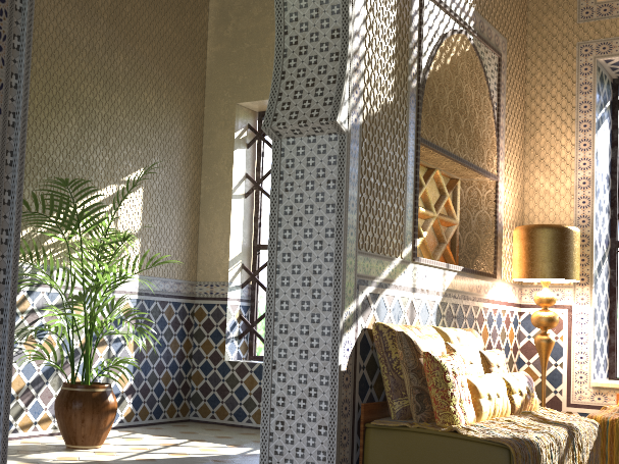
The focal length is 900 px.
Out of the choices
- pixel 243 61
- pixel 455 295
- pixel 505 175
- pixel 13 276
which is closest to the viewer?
pixel 13 276

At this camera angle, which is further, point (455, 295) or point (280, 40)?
point (455, 295)

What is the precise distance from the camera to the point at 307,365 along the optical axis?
288 inches

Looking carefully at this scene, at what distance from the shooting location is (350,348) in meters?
7.40

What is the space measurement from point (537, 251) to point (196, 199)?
18.9 ft

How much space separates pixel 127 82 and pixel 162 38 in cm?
112

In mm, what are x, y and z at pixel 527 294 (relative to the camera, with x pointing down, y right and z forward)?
(785, 2722, 11580)

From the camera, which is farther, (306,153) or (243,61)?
(243,61)

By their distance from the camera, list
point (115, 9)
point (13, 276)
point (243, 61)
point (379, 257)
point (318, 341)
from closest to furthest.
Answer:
point (13, 276) → point (318, 341) → point (379, 257) → point (115, 9) → point (243, 61)

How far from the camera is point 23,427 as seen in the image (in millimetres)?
10866

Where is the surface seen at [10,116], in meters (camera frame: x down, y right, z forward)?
(-0.56, -1.44, 4.28)

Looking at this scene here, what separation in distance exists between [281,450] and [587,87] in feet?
21.6

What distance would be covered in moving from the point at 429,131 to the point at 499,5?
9.25ft

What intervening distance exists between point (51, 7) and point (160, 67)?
2278 millimetres

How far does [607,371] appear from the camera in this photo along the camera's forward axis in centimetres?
1185

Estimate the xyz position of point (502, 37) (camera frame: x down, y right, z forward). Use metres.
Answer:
(-2.31, 2.28, 11.07)

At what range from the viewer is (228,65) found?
46.7 feet

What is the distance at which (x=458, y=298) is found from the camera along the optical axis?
962cm

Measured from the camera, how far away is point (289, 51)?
7708 mm

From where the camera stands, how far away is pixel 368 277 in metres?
7.73

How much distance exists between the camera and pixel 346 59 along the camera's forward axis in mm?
7392

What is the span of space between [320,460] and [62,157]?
6.19 metres

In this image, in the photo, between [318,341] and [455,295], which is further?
[455,295]
